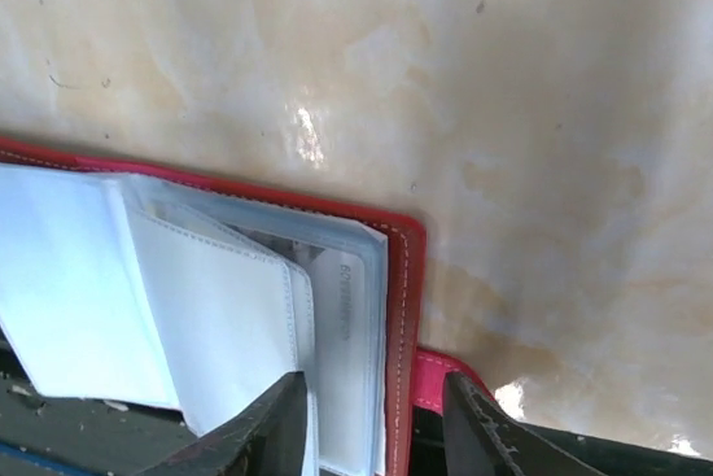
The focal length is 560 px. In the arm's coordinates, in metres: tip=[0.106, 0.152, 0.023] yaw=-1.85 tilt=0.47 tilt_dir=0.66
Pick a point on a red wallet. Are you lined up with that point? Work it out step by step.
Red wallet: at (418, 367)
Going straight down, the gripper lands at: (384, 365)
Gap right in the picture ≈ 0.007 m
Gap up in the picture ≈ -0.004 m
Picture right, in the arm's axes = (cos(yaw), sin(yaw)) = (cos(-1.85), sin(-1.85)) = (-0.276, -0.961)
Picture up, in the arm's axes = (-sin(yaw), cos(yaw)) = (0.961, -0.276)
Move = gap right * picture right + gap up * picture up = 0.007 * (-0.276, -0.961) + (-0.004) * (0.961, -0.276) = (-0.006, -0.006) m
Goal = tip + move = (0.106, 0.152) + (-0.006, -0.006) = (0.100, 0.146) m
Distance to move = sqrt((-0.006)^2 + (-0.006)^2) = 0.008 m
Lined up (within 0.02 m)? 0.008 < 0.02, so yes
